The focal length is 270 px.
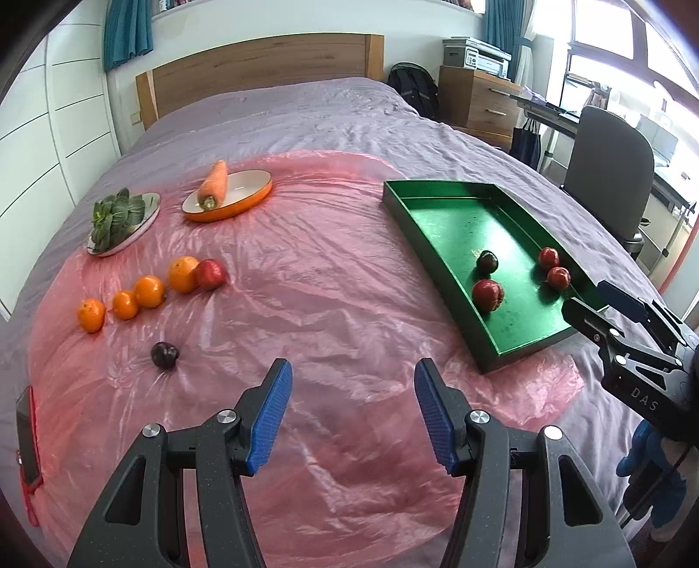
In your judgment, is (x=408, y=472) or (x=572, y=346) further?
(x=572, y=346)

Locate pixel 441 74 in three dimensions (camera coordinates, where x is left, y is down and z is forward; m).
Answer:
(-0.636, -1.550, 1.331)

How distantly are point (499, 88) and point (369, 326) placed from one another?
188.4 centimetres

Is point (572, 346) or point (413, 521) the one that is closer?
point (413, 521)

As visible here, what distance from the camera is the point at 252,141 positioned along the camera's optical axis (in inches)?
25.22

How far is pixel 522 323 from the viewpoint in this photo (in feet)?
0.80

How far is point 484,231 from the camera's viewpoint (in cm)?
35.3

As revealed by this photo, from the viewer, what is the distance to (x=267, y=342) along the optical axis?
0.22 meters

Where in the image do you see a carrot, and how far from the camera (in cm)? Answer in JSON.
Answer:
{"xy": [213, 185], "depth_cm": 37.0}

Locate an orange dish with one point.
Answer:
(254, 191)

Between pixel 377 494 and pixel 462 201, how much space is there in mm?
436

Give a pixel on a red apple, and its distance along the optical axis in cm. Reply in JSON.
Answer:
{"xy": [211, 272], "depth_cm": 26.1}

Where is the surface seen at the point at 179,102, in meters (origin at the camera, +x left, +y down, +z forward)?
(1.035, -1.169, 1.050)

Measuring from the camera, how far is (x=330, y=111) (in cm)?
89.1

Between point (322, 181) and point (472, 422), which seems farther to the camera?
point (322, 181)

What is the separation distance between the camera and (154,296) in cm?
25.4

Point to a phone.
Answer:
(28,438)

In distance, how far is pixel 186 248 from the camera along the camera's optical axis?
1.034ft

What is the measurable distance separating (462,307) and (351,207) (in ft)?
0.72

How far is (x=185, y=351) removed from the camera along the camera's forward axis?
215 mm

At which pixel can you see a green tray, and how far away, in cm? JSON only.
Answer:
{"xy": [437, 191], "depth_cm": 40.4}

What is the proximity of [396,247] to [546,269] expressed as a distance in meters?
0.21
